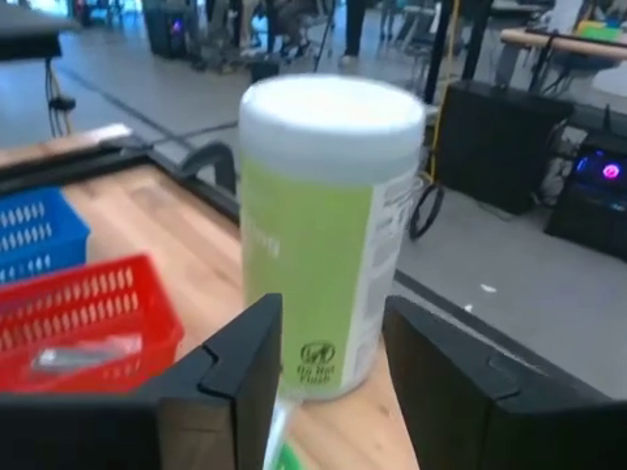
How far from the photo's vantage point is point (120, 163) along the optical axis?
1.994 ft

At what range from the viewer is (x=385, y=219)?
239 mm

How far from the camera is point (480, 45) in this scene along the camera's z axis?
2.597 metres

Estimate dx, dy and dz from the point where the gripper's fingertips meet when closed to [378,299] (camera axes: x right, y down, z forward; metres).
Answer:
(0.035, 0.024, 0.174)

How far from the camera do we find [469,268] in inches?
73.28

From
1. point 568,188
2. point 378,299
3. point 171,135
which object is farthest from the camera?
point 171,135

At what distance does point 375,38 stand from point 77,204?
5.128 metres

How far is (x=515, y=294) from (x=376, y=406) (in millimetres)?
1610

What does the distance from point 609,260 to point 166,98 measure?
330.6 cm

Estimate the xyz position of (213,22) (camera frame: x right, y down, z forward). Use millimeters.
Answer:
(-1063, -2258, 4478)

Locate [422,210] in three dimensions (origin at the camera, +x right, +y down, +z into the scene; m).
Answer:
(0.548, -0.122, 2.156)

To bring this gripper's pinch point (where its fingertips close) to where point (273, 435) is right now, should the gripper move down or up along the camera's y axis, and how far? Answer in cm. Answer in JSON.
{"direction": "down", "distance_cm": 8.7}

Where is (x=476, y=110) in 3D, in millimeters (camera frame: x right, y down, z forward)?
(803, -617, 2117)

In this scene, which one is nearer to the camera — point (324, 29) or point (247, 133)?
point (247, 133)

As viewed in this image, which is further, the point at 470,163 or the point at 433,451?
the point at 470,163

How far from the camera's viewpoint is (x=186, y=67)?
445.3 centimetres

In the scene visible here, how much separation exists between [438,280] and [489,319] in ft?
0.842

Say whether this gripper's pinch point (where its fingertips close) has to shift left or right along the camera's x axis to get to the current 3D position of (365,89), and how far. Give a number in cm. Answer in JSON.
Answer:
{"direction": "right", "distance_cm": 2.4}

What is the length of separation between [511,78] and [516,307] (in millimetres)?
1321

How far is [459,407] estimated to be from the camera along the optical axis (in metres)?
0.068

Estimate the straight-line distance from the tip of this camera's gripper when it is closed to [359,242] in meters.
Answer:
0.133

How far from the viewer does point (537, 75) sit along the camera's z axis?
7.308 ft

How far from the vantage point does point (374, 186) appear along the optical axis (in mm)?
221

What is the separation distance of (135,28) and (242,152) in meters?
5.746

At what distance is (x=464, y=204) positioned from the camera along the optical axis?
232.7 centimetres

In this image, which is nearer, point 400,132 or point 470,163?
point 400,132

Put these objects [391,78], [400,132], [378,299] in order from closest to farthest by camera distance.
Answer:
[400,132], [378,299], [391,78]
